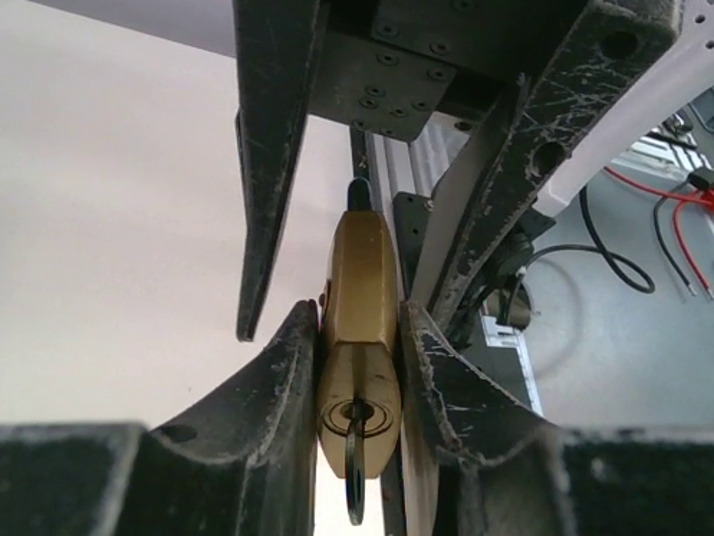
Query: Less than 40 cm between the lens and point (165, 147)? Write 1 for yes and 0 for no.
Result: 0
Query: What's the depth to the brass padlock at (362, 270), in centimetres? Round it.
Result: approx. 13 cm
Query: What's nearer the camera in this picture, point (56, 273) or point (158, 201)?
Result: point (56, 273)
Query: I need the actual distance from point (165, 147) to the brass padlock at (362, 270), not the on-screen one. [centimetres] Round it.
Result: approx. 47 cm
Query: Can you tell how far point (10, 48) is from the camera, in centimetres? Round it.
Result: approx. 54 cm
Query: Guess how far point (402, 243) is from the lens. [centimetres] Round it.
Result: approx. 58 cm
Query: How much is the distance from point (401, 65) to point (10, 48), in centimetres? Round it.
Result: approx. 51 cm
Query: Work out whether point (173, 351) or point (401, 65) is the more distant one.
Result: point (173, 351)
